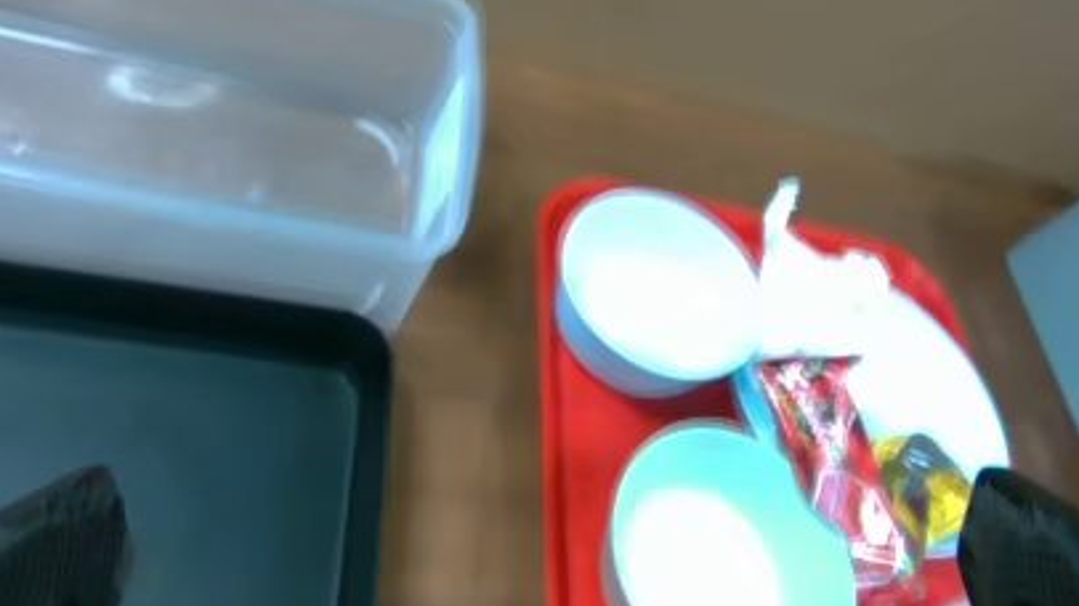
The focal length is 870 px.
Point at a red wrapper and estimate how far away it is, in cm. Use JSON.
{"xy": [801, 384], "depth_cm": 43.8}
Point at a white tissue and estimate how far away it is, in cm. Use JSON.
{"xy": [825, 291], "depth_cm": 51.0}
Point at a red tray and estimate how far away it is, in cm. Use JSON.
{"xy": [599, 423], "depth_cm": 45.5}
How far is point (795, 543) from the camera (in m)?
0.408
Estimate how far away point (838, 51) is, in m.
0.629
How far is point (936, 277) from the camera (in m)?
0.627
